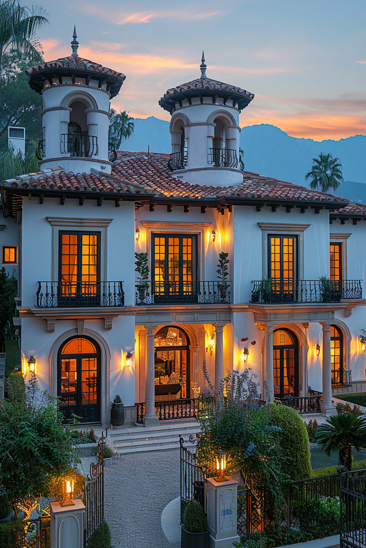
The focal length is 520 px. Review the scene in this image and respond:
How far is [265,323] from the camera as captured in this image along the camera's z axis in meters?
21.1

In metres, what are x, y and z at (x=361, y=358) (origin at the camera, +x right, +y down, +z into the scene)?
(8.87, 4.21, 25.86)

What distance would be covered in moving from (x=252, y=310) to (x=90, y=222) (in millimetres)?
7559

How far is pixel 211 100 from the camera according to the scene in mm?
24075

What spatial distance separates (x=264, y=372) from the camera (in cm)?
2215

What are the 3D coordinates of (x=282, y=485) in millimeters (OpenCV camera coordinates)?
(2132, 4537, 11178)

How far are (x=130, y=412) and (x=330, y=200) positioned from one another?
39.4 ft

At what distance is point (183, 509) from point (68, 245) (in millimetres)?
10703

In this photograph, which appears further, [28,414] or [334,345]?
[334,345]

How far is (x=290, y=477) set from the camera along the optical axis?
37.5ft

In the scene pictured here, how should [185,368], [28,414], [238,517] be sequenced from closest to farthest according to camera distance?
[28,414]
[238,517]
[185,368]

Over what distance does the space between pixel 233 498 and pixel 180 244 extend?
13152 millimetres

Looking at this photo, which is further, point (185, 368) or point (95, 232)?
point (185, 368)

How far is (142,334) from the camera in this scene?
70.0 feet

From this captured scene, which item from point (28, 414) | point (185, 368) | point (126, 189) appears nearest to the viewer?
point (28, 414)

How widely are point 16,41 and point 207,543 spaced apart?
3021 cm

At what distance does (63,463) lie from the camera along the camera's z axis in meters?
8.84

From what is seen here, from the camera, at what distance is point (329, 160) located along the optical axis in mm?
47547

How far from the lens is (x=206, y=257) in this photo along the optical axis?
22517 millimetres

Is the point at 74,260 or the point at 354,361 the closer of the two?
the point at 74,260

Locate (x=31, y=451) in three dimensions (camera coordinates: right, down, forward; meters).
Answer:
(-2.55, 2.99, 8.79)

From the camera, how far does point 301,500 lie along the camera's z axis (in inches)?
450

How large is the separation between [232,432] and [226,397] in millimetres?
1512
